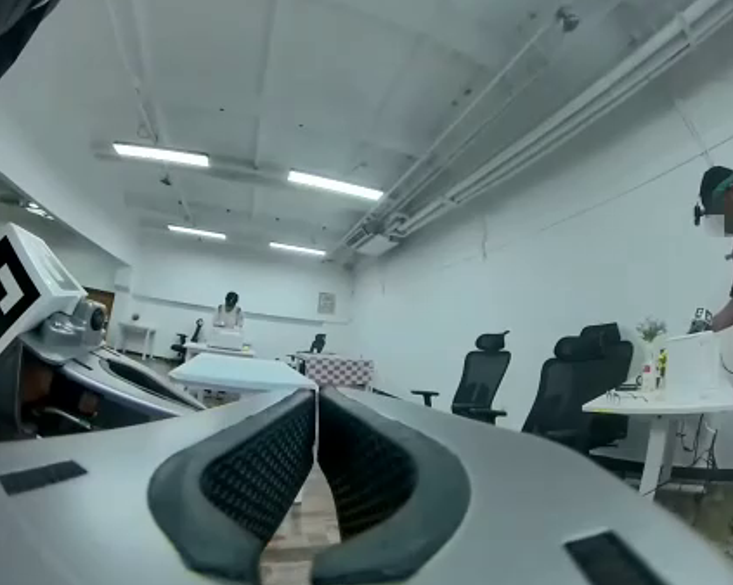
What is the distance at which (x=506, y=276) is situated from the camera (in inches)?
105.64

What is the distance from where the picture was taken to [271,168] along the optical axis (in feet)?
10.604

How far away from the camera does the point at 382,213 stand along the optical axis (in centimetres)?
402.7

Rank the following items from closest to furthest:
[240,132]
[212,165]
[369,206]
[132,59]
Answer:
[132,59], [240,132], [212,165], [369,206]

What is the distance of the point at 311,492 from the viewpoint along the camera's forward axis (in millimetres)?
1593

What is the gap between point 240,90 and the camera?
201.6 cm

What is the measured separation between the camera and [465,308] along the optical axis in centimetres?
317.6

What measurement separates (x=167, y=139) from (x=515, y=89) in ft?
13.243

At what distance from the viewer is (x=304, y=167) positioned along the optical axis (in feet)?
10.640

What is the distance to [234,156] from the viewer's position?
2.934 m

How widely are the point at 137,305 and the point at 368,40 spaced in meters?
5.937

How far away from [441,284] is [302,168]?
2497 millimetres

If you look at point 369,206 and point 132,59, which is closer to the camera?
point 132,59

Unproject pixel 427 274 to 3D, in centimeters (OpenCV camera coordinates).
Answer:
(89.8, -25.9, 388.0)

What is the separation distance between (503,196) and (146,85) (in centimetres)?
415.9

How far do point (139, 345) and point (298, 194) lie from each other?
4.380 meters

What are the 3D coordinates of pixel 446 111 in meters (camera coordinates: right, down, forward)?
(0.930, -1.915, 2.441)

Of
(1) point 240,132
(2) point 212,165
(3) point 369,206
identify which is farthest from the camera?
(3) point 369,206

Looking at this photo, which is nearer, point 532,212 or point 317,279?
point 532,212

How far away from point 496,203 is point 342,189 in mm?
2059

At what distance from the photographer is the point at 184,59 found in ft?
5.023

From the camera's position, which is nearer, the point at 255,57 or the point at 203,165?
the point at 255,57

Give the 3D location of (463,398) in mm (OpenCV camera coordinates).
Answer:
(791, 860, 2064)
